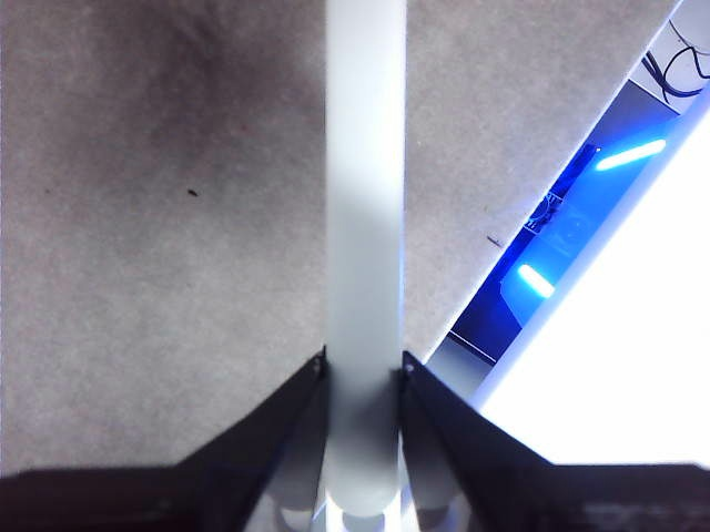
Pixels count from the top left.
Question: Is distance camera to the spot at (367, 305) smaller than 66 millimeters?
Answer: No

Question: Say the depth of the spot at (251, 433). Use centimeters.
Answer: 8.8

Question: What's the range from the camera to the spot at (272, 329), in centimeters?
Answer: 27.6

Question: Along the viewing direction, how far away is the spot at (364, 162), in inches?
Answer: 4.2

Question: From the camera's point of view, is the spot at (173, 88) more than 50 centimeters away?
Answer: No

